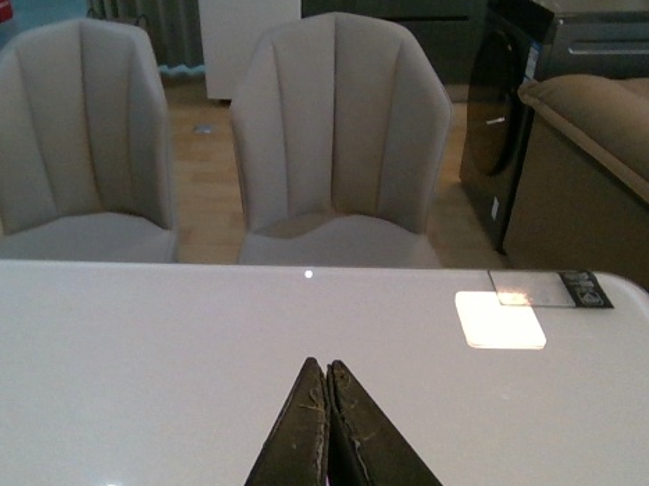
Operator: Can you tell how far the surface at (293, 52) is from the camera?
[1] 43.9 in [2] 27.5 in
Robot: 1
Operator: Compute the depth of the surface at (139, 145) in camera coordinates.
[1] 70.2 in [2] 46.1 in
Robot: 2
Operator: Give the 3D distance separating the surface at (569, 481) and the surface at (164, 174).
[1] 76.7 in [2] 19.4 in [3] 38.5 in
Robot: 3
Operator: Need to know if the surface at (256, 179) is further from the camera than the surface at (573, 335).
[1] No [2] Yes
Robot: 2
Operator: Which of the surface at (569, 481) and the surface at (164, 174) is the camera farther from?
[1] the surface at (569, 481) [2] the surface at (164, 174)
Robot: 2
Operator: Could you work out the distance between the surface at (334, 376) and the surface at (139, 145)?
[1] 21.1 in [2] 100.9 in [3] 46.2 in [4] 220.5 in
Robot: 3
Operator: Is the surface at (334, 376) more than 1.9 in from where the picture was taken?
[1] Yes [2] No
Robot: 1
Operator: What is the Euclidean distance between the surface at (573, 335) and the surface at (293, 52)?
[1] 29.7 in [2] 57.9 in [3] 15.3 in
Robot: 1
